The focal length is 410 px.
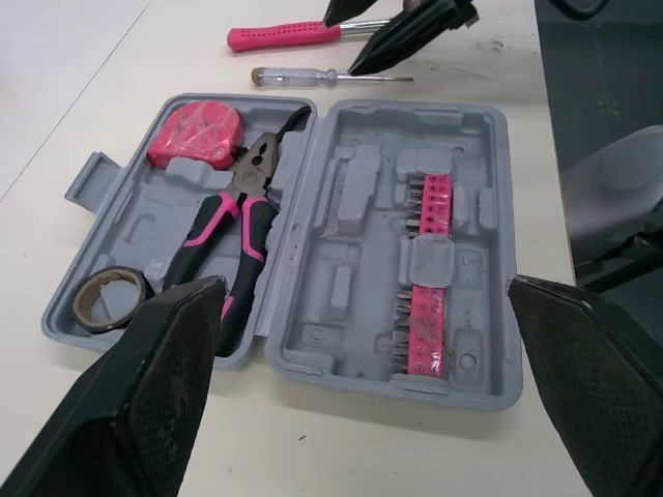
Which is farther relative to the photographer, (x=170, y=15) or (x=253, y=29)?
(x=170, y=15)

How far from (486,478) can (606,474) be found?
13.4 cm

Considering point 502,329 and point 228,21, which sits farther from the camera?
point 228,21

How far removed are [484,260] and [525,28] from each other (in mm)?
248

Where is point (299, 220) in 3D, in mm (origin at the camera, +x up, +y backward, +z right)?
(17, -240, -20)

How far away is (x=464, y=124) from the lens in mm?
277

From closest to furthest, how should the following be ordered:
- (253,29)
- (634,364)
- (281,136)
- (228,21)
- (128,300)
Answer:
(634,364) → (128,300) → (281,136) → (253,29) → (228,21)

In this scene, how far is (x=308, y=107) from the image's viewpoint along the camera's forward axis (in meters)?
0.289

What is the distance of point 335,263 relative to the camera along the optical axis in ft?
0.762

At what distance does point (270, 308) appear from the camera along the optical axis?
21.2cm

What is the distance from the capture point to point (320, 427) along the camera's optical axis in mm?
198

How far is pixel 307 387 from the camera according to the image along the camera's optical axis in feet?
0.680

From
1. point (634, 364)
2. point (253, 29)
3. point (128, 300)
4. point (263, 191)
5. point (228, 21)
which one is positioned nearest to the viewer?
point (634, 364)

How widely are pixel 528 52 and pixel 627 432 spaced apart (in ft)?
1.153

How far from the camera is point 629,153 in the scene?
348 mm

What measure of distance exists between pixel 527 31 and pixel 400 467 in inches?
14.12

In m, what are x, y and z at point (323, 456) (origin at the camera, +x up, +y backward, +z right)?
(-0.098, -0.192, -0.005)

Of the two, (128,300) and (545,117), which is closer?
(128,300)

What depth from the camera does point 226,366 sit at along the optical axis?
0.655 feet

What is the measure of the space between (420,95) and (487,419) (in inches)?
9.22

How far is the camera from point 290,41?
1.192 ft

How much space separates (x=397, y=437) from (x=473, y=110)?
207 mm

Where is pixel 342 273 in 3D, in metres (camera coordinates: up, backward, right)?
(-0.013, -0.225, 0.004)
